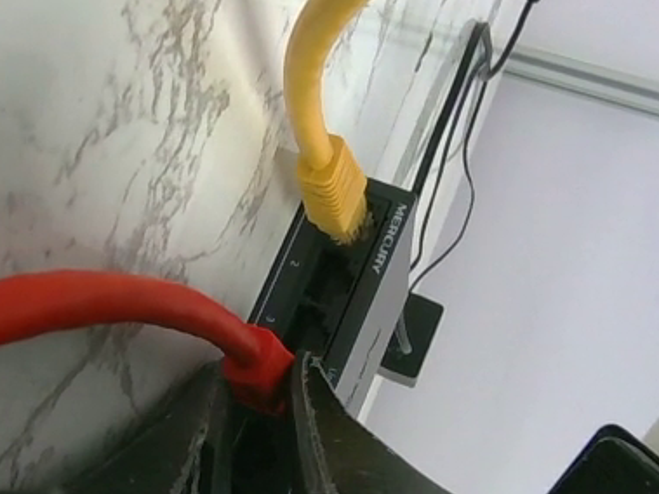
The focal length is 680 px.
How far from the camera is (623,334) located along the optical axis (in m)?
0.777

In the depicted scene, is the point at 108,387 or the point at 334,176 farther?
the point at 334,176

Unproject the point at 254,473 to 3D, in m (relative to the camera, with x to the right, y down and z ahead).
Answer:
(-0.016, 0.049, 0.144)

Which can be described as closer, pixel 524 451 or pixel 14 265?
pixel 14 265

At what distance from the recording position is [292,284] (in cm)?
16.2

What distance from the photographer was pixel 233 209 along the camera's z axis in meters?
0.125

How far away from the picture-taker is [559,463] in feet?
2.505

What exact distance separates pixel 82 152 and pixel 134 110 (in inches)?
0.40

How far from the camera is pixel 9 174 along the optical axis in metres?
0.063

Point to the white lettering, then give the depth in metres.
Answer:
(388, 237), 0.167 metres

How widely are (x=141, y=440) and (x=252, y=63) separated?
6.1 centimetres

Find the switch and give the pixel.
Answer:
[348,327]

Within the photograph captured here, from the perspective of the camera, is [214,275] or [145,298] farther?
[214,275]

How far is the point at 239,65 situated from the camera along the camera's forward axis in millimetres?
106

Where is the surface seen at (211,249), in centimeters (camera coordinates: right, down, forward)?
(-2.1, 0.0, 12.2)

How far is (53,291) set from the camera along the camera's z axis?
0.227 feet

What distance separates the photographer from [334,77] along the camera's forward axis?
0.518 feet

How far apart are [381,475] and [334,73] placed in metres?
0.099

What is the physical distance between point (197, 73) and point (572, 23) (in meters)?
0.726
